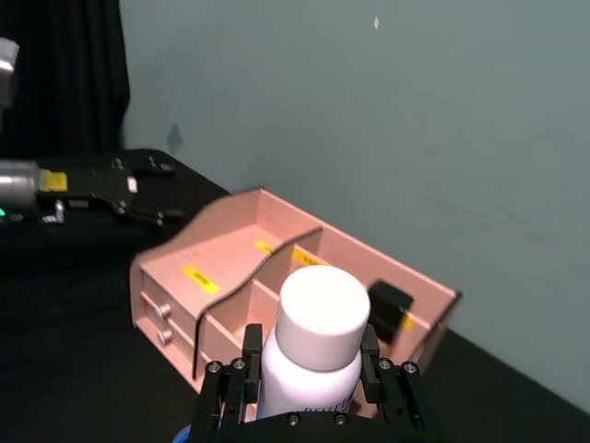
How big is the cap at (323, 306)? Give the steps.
Real span ≈ 4.0 cm
Edge pixels: (316, 369), (329, 266)
Span in the image = √((329 − 316)² + (369 − 266)²) = 104 px
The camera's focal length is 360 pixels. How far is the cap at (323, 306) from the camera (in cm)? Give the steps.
Distance = focal length × real span ÷ span in the image = 360 × 4.0 ÷ 104 = 13.8 cm
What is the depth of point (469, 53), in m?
0.427
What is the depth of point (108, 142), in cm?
100.7
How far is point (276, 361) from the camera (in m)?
0.139
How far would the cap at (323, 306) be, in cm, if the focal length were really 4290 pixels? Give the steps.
Distance = focal length × real span ÷ span in the image = 4290 × 4.0 ÷ 104 = 165.0 cm
